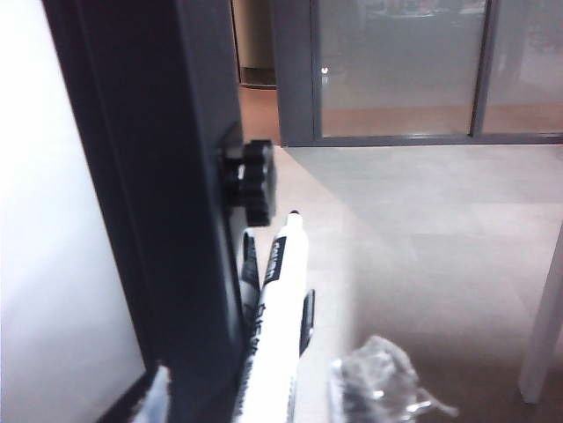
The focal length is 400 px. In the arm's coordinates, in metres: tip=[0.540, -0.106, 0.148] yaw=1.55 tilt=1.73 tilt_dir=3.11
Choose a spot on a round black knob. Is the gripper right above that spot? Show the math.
Round black knob: at (257, 182)
Spot straight below the gripper: (253, 403)
Offset right in the image ≈ 0.004 m
Offset up in the image ≈ 0.018 m
Image right, in the arm's axes = (cos(yaw), sin(yaw)) = (cos(1.55), sin(1.55)) = (0.021, 1.000)
Image up, in the arm's axes = (-sin(yaw), cos(yaw)) = (-1.000, 0.021)
Move = offset right × image right + offset up × image up = 0.004 × (0.021, 1.000) + 0.018 × (-1.000, 0.021) = (-0.018, 0.004) m
New position = tip + move = (0.540, -0.106) + (-0.018, 0.004) = (0.522, -0.102) m
Length of the move = √((-0.018)² + 0.004²) = 0.018 m
Lined up (within 0.02 m)? 0.018 < 0.02, so yes
